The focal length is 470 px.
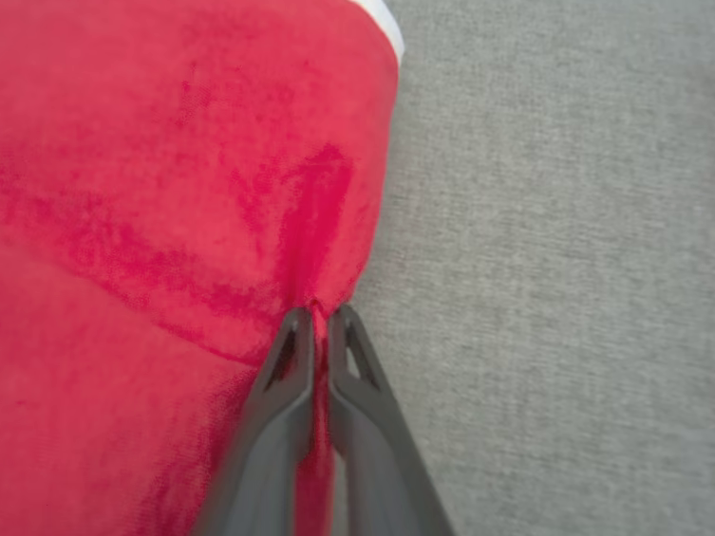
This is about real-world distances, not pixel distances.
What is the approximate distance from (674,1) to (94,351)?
0.21m

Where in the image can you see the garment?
(9, 255)

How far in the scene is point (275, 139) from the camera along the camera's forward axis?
0.389 feet

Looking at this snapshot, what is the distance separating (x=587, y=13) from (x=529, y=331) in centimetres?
11.7

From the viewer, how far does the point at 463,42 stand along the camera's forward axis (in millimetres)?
153

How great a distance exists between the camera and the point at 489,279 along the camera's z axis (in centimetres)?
11.8

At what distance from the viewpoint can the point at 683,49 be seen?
0.524 feet

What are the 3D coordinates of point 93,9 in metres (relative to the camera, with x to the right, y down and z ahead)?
(-0.081, -0.080, 0.137)

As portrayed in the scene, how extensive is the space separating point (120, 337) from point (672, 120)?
0.16m

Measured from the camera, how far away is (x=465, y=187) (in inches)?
5.05

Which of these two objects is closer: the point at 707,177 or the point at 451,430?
the point at 451,430

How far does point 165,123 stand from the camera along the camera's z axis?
0.392 ft

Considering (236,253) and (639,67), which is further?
(639,67)

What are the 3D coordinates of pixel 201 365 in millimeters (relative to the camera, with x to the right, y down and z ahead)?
(-34, 21, 99)

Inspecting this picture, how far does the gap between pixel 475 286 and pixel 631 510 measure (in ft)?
0.18

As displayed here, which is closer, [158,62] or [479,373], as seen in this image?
[479,373]

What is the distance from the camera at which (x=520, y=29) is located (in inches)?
6.21

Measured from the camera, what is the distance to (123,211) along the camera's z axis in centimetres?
10.9
